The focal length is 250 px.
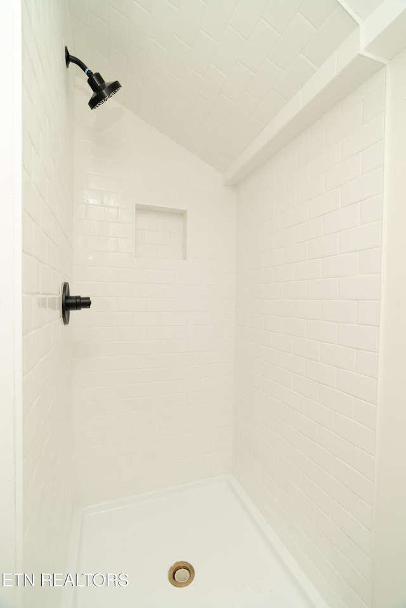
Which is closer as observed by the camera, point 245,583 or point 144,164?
point 245,583

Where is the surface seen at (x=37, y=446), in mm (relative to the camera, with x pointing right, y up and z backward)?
(-441, -382, -666)

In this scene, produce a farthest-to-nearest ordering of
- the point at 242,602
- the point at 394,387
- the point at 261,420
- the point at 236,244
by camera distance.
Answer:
the point at 236,244 > the point at 261,420 > the point at 242,602 > the point at 394,387

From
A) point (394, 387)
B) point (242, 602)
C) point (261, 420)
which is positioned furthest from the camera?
point (261, 420)

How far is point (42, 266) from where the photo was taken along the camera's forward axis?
70 cm

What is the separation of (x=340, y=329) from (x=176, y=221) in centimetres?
132

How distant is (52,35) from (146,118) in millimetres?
863

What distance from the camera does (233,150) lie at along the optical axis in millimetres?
1590

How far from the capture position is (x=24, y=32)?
522mm

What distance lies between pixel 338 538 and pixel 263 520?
1.91 ft

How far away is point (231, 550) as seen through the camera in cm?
132

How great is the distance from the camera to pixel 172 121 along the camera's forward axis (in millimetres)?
1569

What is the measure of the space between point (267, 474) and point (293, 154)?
1812mm

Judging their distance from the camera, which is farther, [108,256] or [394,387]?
[108,256]

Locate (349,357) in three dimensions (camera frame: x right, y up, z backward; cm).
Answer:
(58, -21, -99)

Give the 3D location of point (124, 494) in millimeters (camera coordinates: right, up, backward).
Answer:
(-517, -1258, -1646)

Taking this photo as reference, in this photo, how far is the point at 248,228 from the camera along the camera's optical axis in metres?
1.73

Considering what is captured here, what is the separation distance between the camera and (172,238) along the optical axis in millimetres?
1833

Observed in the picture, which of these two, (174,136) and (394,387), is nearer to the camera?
(394,387)

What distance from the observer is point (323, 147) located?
1.12 m

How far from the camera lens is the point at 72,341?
153 centimetres

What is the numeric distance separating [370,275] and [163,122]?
60.4 inches

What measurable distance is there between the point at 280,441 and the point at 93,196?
5.93 feet
